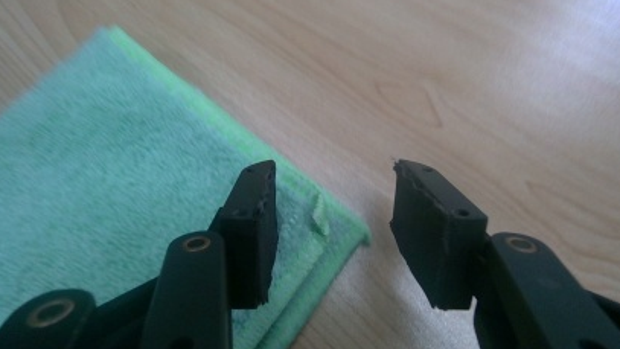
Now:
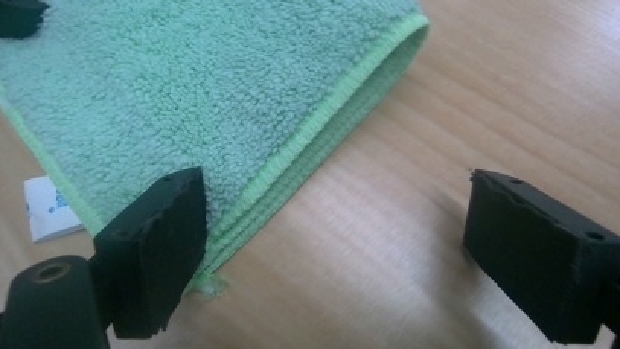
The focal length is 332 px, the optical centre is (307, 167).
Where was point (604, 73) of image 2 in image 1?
out of view
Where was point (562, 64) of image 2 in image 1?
out of view
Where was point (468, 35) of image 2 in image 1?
out of view
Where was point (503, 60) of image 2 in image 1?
out of view
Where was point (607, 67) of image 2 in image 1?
out of view
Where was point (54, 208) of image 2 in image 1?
out of view
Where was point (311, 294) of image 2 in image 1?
out of view
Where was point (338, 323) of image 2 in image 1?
out of view
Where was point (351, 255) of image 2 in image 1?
out of view
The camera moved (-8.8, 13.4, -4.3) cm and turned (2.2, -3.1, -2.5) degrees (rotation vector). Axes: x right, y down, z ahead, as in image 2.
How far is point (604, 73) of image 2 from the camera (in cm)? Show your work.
Same point in image 1: out of view, so can't triangulate
Depth by eye ≈ 12.6 cm
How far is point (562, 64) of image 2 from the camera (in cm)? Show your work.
Same point in image 1: out of view, so can't triangulate
Depth by eye ≈ 12.9 cm
